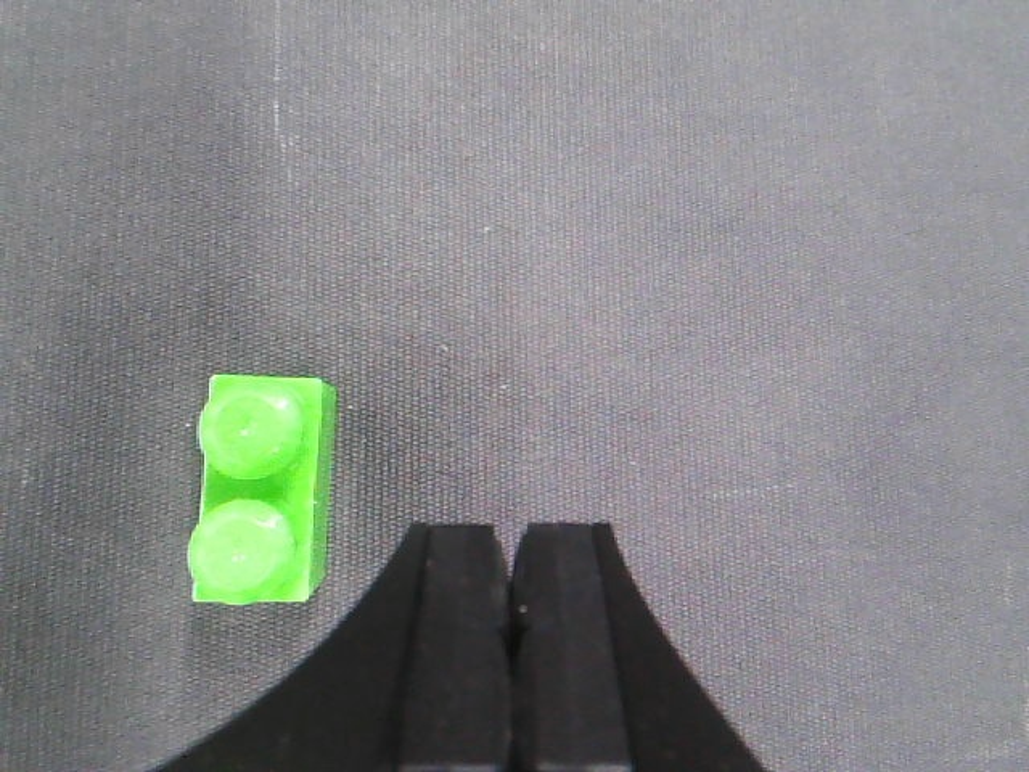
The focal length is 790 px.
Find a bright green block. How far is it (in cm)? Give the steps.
Position in the image: (259, 542)
Endpoints: (254, 602), (269, 377)
Span in the image = sqrt((269 - 254)**2 + (602 - 377)**2) = 225 px
Physical span ~ 6.0 cm
Depth = focal length * physical span / span in the image = 790 * 6.0 / 225 = 21.1 cm
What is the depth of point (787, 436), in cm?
26.5
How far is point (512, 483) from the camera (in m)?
0.26
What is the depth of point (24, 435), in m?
0.24
